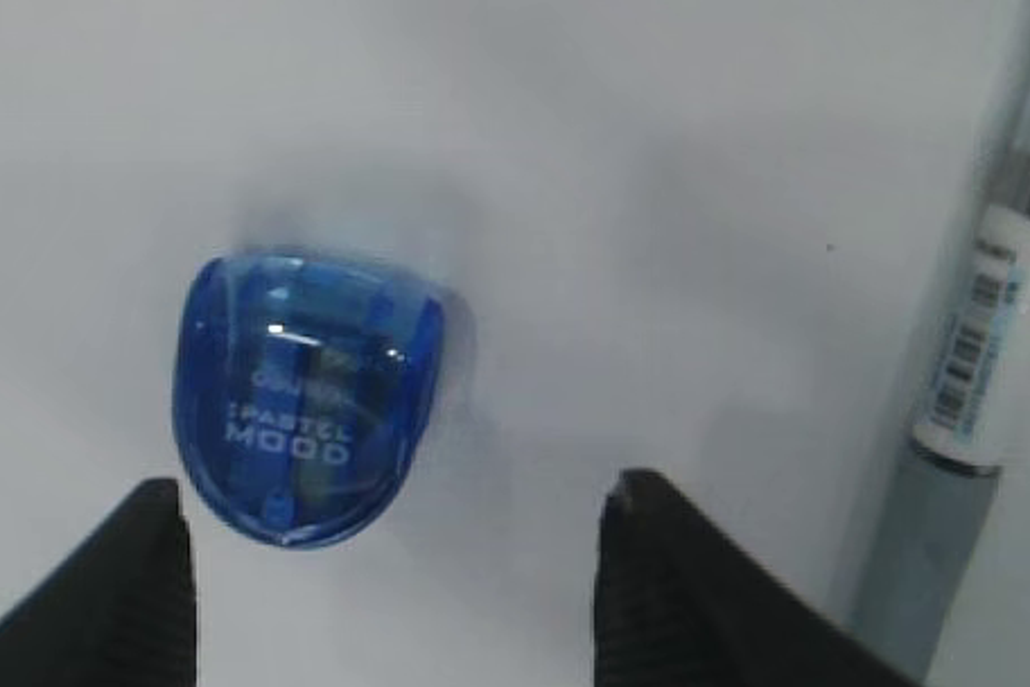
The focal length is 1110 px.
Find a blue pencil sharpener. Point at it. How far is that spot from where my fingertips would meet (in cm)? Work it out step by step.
Where the fingertips would meet: at (387, 505), depth ≈ 12.1 cm
Blue pencil sharpener: at (308, 401), depth ≈ 15.0 cm
Forward = object depth − fingertip depth = 15.0 − 12.1 = 2.9 cm
Right of the fingertips ≈ -1.1 cm
Down from the fingertips ≈ -0.8 cm
Distance = √(forward² + right² + down²) = √(2.9² + (-1.1)² + (-0.8)²) = 3.2 cm
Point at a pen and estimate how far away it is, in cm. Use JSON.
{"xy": [1019, 283], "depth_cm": 14.1}
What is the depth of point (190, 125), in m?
0.167
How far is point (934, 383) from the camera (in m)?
0.150
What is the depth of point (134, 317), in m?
0.178
